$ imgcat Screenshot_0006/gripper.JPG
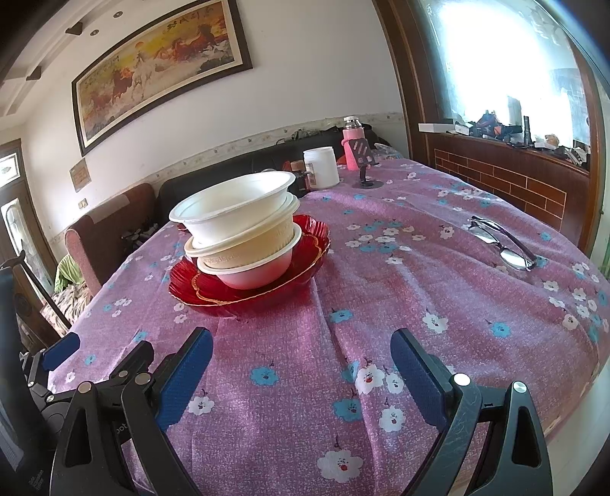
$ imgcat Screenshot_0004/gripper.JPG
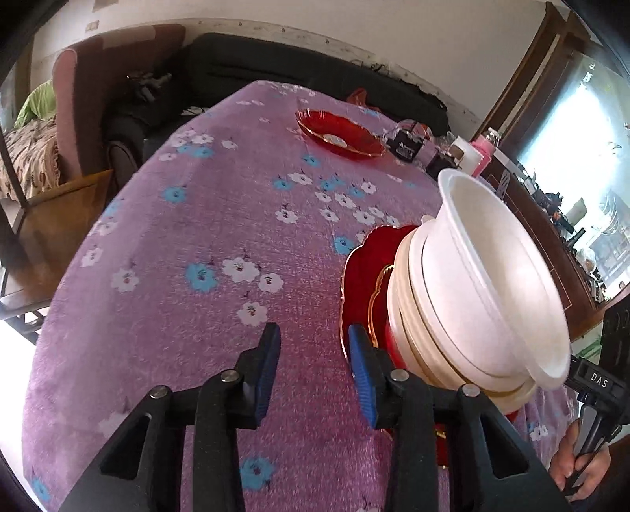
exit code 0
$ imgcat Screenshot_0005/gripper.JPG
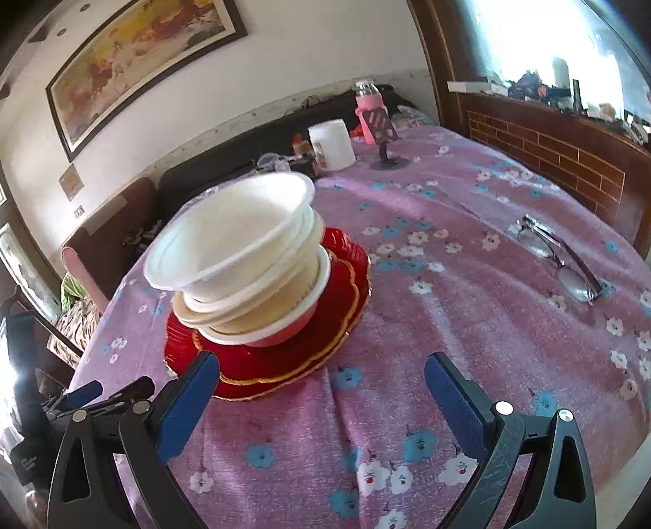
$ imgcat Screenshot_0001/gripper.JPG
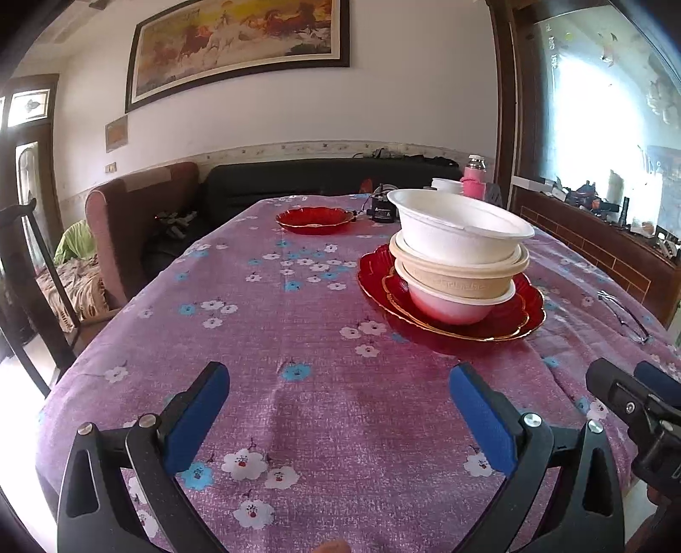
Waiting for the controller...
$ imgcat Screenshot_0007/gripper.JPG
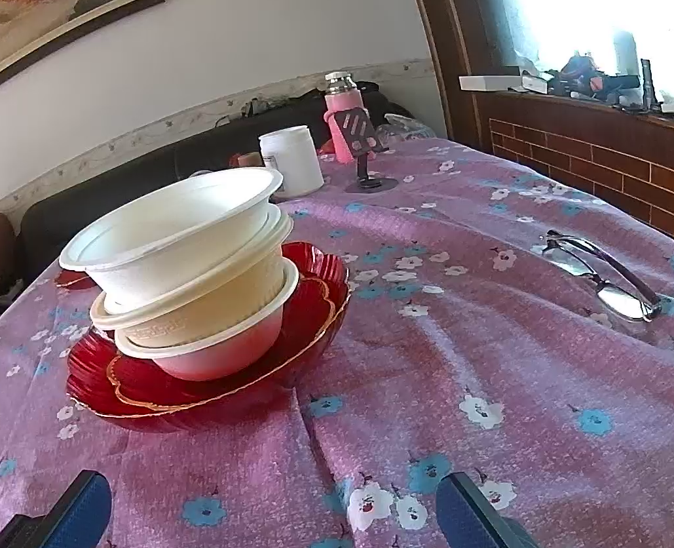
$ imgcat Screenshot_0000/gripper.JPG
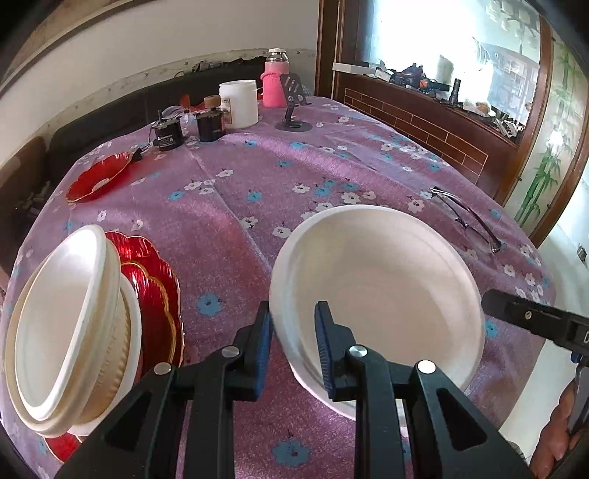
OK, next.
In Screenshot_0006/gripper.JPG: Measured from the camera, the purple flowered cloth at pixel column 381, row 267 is 26.8 centimeters away.
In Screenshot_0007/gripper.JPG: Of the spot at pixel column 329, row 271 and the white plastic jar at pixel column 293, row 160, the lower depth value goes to the spot at pixel column 329, row 271.
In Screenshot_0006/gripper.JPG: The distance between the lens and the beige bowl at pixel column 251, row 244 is 22.2 centimeters.
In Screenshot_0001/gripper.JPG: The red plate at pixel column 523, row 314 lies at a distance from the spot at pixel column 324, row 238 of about 34.6 centimeters.
